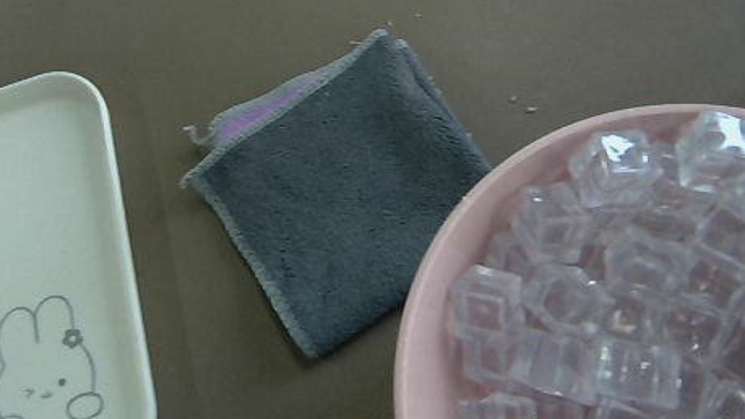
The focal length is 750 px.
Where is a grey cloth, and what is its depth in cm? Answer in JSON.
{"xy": [330, 176], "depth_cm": 37.2}
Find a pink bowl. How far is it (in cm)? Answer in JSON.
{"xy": [432, 385], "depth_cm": 27.4}
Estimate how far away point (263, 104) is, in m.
0.394
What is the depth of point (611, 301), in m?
0.290
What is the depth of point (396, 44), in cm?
39.4
